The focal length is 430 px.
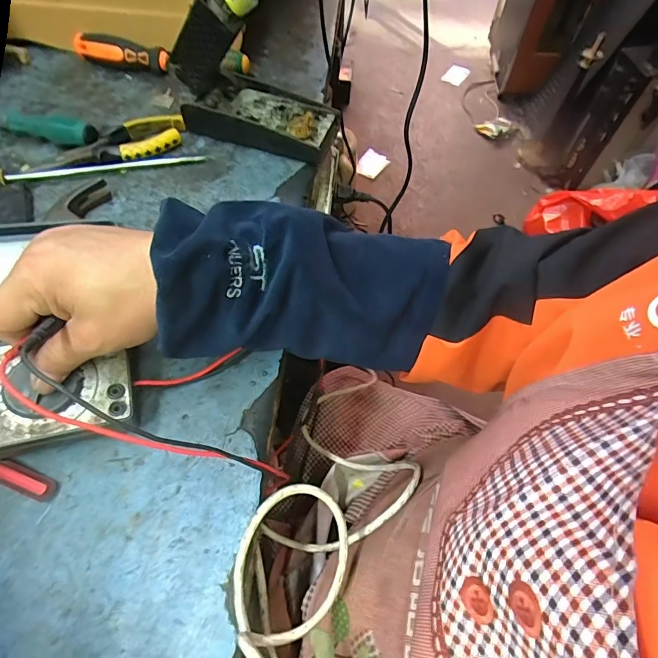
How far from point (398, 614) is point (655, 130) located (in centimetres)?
168.4

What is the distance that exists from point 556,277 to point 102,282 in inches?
10.84

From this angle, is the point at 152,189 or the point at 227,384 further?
the point at 152,189

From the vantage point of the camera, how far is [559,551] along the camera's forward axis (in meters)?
0.15

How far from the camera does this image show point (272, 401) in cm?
35.3

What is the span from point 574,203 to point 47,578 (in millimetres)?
1263

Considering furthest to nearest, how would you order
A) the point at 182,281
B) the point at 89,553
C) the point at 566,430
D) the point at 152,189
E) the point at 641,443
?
the point at 152,189 → the point at 89,553 → the point at 182,281 → the point at 566,430 → the point at 641,443

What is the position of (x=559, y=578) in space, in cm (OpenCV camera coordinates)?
(7.7, 8.4, 14.6)

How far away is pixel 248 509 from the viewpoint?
0.30 metres

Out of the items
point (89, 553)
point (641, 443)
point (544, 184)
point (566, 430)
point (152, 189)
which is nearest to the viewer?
point (641, 443)

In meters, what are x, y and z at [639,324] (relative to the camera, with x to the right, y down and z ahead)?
(0.146, -0.002, 0.205)

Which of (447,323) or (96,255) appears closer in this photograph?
(96,255)

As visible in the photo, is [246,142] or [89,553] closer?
[89,553]

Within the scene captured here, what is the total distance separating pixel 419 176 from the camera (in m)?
1.58

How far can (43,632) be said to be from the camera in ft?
0.89

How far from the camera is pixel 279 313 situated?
29.6 centimetres

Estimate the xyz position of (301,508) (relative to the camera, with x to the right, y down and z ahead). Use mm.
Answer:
(-37, 243, 588)

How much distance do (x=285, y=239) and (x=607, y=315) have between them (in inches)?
7.48

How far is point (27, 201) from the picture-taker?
0.42 metres

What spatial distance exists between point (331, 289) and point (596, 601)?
208mm

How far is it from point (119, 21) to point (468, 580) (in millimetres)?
666

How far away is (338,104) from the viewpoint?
5.324 ft

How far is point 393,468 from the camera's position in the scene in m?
0.42
